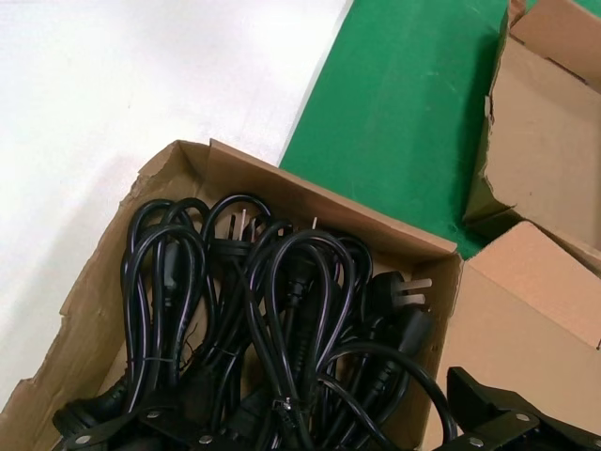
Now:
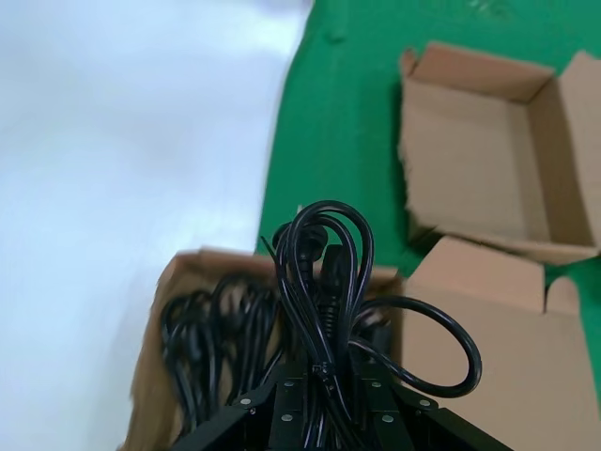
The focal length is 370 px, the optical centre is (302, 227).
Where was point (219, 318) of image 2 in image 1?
[210, 243]
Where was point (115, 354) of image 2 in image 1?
[56, 254]
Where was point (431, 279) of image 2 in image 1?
[493, 269]
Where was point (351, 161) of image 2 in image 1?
[417, 105]
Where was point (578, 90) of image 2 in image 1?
out of view
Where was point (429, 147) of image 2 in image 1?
[509, 119]
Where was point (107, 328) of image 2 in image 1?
[55, 217]
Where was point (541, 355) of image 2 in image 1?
[585, 398]
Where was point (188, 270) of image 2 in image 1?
[184, 171]
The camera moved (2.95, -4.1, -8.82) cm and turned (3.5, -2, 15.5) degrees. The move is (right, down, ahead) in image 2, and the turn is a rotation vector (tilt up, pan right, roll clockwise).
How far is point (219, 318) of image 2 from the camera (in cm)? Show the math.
Match in image 1: (210, 243)
Lens distortion: small
Corrected for the turn = (210, 243) rotated by (-3.5, 2, -15.5) degrees = (234, 288)
Shift in y = 288 - 318 = -30 px
Pixels from centre = 288 - 227 = 61 px
Depth = (focal length * move down - pixels from centre * move ahead) / shift = (370 * (-4.1) - 61 * (-8.82)) / (-30) = (-1517 - (-538.02)) / (-30) = -978.98 / (-30) = 32.6 cm
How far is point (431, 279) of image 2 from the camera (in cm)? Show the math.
Match in image 1: (493, 269)
Lens distortion: small
Corrected for the turn = (493, 269) rotated by (-3.5, 2, -15.5) degrees = (518, 237)
Shift in x = 518 - 431 = 87 px
Pixels from centre = 518 - 302 = 216 px
Depth = (focal length * move right - pixels from centre * move ahead) / shift = (370 * 2.95 - 216 * (-8.82)) / 87 = (1091.5 - (-1905.12)) / 87 = 2996.62 / 87 = 34.4 cm
